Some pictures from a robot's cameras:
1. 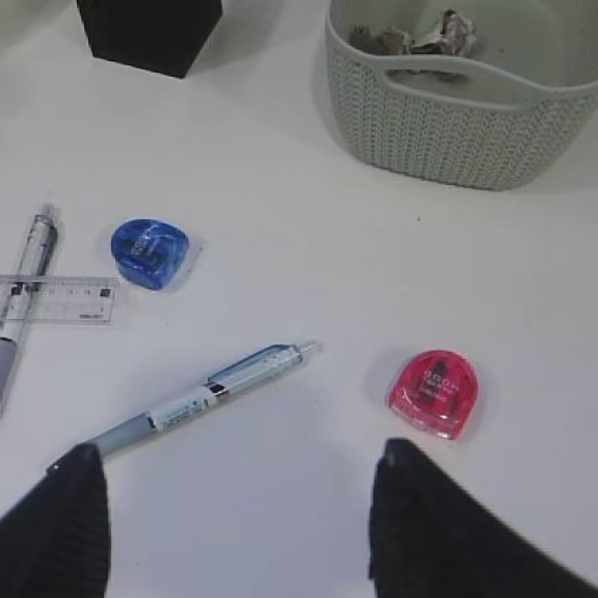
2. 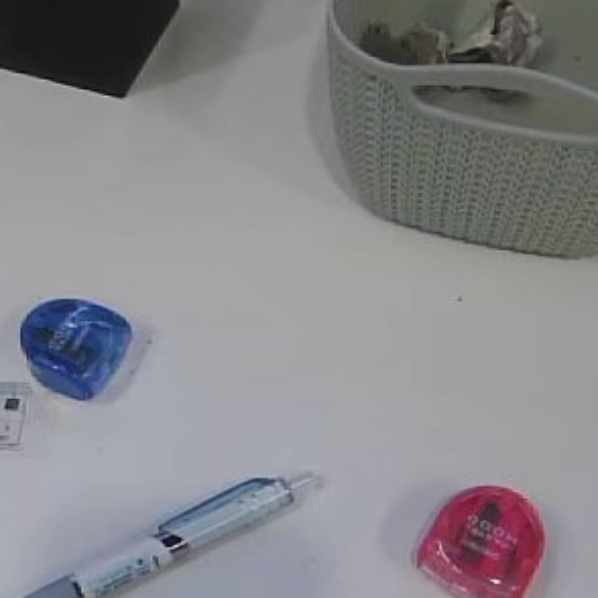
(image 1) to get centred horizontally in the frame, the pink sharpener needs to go left.
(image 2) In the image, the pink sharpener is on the right.
